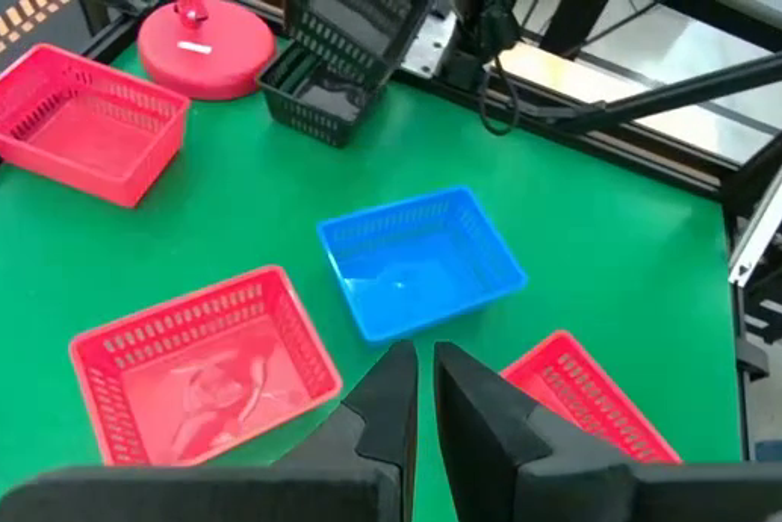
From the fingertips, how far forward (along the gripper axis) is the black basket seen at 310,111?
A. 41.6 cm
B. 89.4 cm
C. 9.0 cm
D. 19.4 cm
A.
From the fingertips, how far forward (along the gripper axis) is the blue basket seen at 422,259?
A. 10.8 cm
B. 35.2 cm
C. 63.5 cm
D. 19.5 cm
B.
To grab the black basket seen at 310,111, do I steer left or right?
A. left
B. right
A.
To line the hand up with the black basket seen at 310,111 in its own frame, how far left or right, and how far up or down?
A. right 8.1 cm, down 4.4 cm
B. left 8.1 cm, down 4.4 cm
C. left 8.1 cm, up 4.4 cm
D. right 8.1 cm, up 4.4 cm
C.
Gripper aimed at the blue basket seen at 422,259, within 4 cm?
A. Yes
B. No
B.
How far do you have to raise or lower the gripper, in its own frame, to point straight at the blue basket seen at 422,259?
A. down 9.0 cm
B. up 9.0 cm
A.
